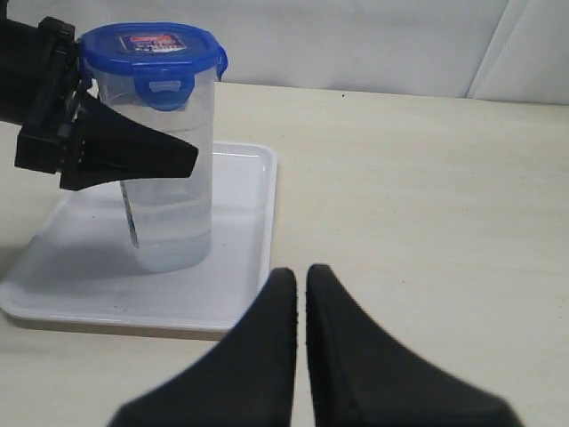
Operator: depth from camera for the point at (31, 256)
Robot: 349mm.
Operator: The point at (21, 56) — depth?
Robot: 234mm.
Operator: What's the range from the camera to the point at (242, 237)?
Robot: 395mm.
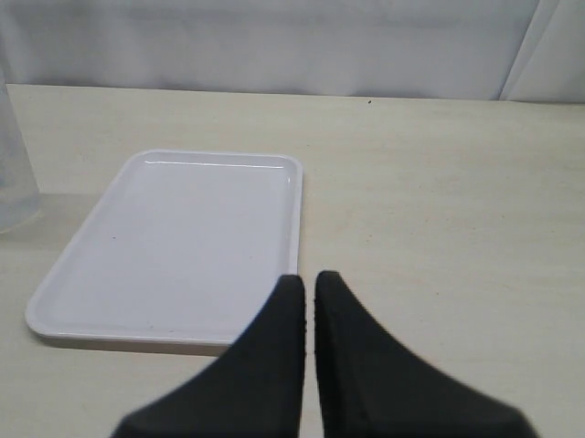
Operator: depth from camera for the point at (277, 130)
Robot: 619mm.
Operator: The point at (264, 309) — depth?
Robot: 93mm.
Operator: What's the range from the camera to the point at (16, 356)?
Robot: 318mm.
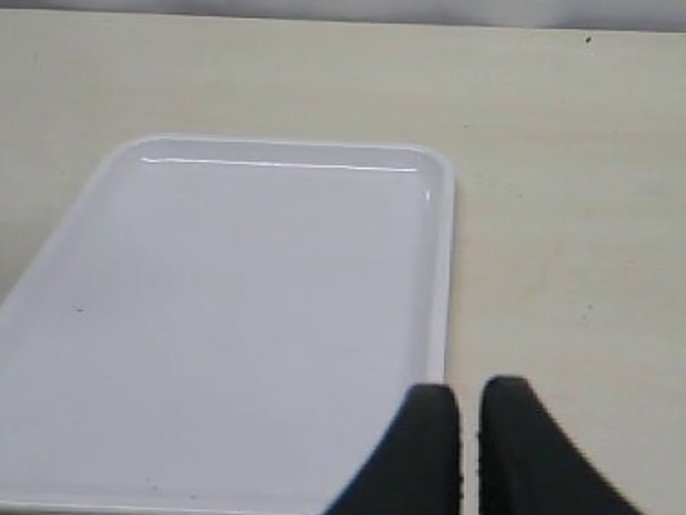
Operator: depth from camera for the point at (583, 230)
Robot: 484mm.
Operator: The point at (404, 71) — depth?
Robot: 647mm.
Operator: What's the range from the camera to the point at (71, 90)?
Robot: 628mm.
